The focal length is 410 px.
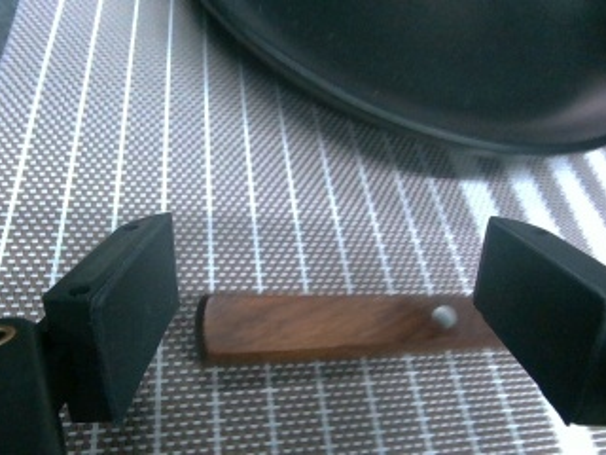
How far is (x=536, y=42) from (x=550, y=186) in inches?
3.12

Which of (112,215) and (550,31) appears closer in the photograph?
(112,215)

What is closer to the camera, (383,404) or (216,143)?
(383,404)

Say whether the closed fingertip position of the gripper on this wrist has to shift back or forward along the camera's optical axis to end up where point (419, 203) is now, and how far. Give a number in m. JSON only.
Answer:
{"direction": "forward", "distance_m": 0.027}

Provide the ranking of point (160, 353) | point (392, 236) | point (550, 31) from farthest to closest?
point (550, 31)
point (392, 236)
point (160, 353)

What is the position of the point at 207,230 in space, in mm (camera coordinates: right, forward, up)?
(-27, 116, -1)

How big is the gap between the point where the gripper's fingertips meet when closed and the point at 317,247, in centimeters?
0.9

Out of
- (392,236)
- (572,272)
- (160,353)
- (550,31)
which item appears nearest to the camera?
(572,272)

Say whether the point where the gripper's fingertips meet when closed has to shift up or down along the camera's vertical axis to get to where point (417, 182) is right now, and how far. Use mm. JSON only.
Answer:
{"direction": "up", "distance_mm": 23}

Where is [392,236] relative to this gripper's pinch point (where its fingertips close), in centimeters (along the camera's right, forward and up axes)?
(2.2, 1.7, 0.5)

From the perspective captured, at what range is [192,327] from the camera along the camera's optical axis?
102mm

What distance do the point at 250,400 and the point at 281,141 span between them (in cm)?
8.3

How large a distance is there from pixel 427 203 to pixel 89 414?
115mm

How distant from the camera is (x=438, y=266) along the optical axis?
0.13 m

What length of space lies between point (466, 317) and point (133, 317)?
0.300 feet

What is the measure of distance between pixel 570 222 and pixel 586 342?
0.334ft

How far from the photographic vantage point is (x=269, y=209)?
0.409 feet

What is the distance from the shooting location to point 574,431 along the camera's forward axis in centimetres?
11.3

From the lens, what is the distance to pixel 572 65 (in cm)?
18.3

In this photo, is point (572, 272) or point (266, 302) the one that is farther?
point (266, 302)

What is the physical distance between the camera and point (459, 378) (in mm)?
113

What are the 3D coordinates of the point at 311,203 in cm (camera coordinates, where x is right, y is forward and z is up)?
(0.3, 12.9, 0.7)

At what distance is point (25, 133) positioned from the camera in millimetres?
117

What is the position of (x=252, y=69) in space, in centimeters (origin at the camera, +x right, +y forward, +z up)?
(-1.9, 15.4, 6.0)

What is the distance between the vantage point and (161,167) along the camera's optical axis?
12.3cm

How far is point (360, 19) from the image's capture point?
0.577 feet

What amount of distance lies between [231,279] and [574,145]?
0.403ft
